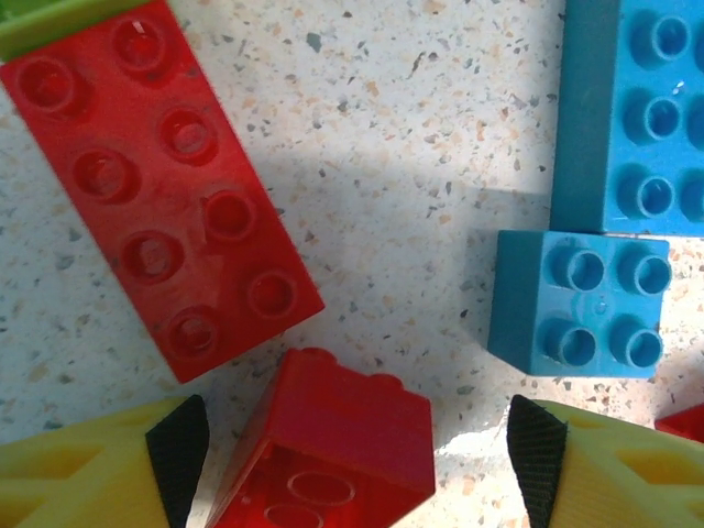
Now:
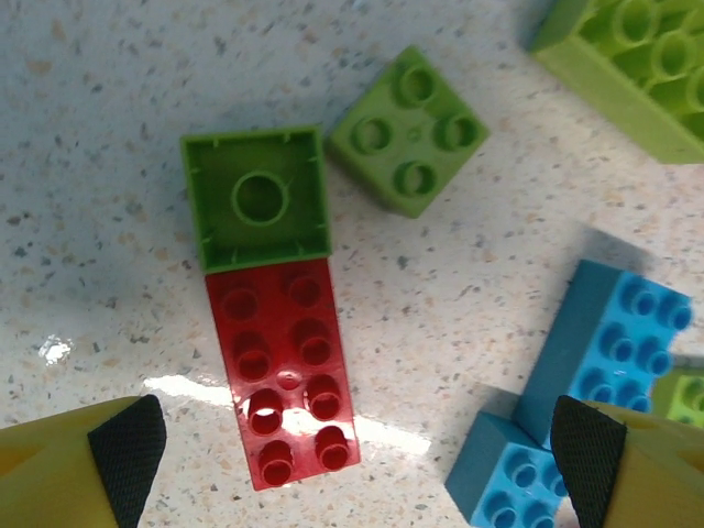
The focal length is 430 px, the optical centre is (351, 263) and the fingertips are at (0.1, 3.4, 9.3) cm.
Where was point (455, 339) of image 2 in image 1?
[428, 133]
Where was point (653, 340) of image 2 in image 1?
out of view
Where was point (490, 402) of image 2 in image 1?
[510, 213]
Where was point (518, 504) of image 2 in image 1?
[593, 326]
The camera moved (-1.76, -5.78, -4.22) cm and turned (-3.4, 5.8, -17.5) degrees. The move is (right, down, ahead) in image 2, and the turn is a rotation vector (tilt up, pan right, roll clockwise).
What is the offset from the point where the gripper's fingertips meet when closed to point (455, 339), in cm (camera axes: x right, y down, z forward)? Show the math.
In image 1: (428, 133)
Lens distortion: small
With the camera's turn undone = (428, 133) rotated by (3.4, -5.8, 17.5) degrees = (425, 130)
Parallax in y = 130 - 339 = -209 px
Pixels from centre = 130 - 263 = -133 px
Depth = (focal length * move down - pixels from centre * move ahead) / parallax = (430 * (-5.78) - (-133) * (-4.22)) / (-209) = (-2485.4 - 561.26) / (-209) = -3046.66 / (-209) = 14.6 cm
Right of the camera = (x - centre x) * depth / focal length = (455 - 351) * 14.6 / 430 = 3.5 cm
Down from the camera = (y - centre y) * depth / focal length = (339 - 263) * 14.6 / 430 = 2.6 cm
Offset = (right, down, depth) - fingertips = (3.5, 2.6, 14.6) - (0.1, 3.4, 9.3) = (3.4, -0.8, 5.3) cm
Between the fingers? no
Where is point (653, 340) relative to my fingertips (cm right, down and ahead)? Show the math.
In image 1: out of view, so can't triangulate
Depth ≈ 14.0 cm
Right of the camera ≈ 10.0 cm
Down from the camera ≈ 2.5 cm
Offset = (right, down, depth) - fingertips = (10.0, 2.5, 14.0) - (0.1, 3.4, 9.3) = (9.9, -0.9, 4.7) cm
Between the fingers? no
